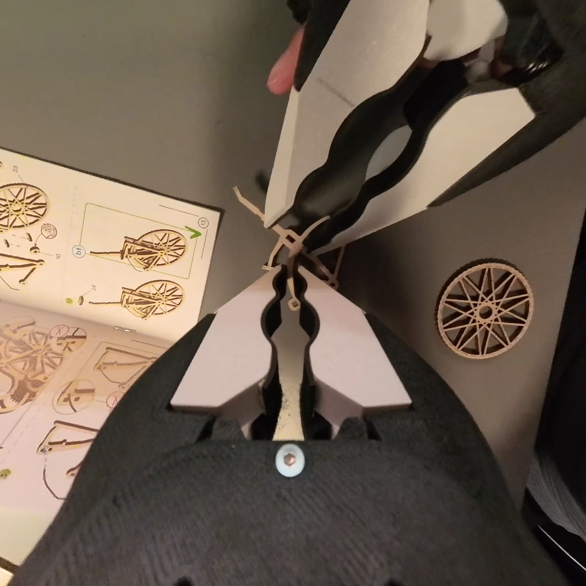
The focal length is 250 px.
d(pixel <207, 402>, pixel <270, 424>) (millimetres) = 127
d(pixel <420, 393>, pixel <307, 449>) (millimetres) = 36
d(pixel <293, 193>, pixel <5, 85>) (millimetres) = 170
